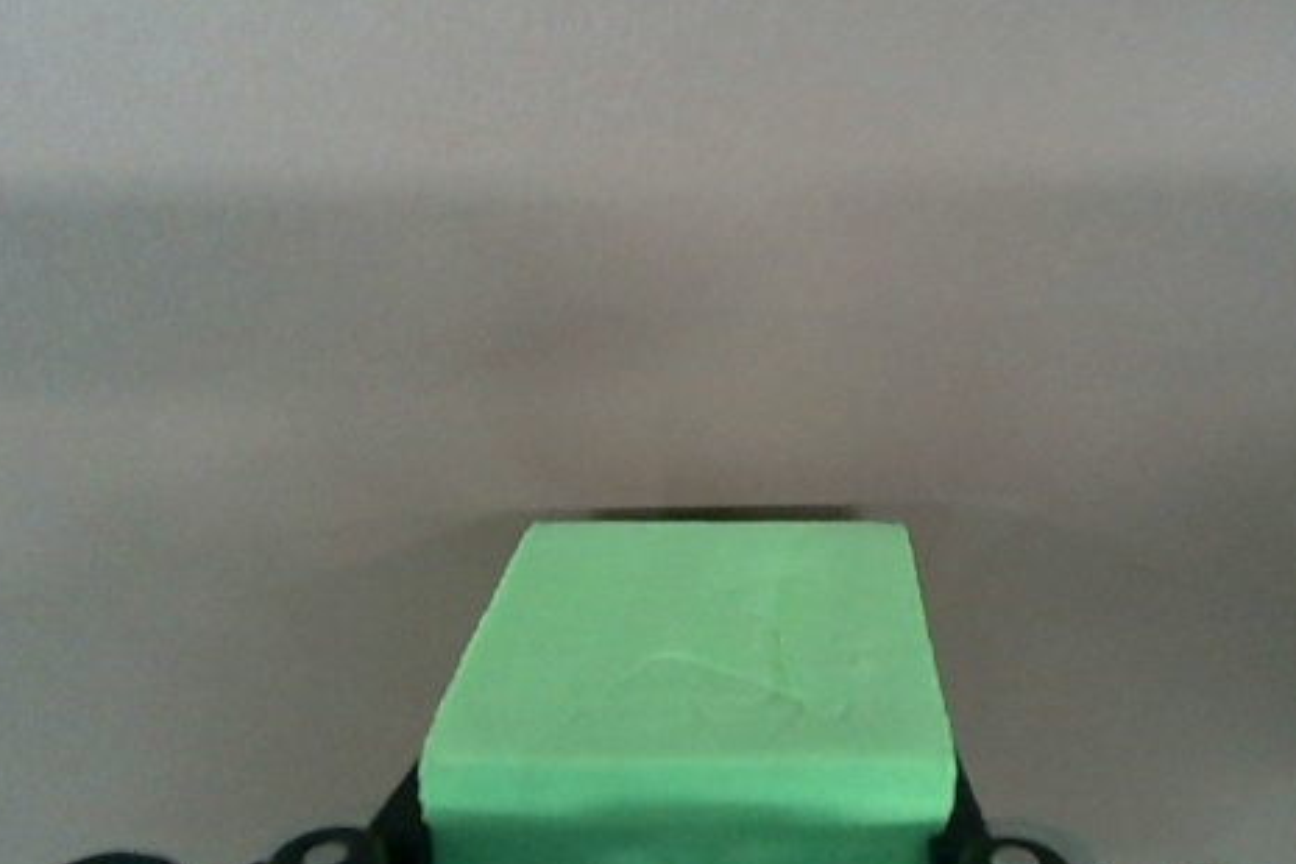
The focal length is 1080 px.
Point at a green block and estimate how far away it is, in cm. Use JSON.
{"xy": [687, 773], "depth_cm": 11.3}
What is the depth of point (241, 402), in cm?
17.0
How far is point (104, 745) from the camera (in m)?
0.191
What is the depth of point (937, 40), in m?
0.155
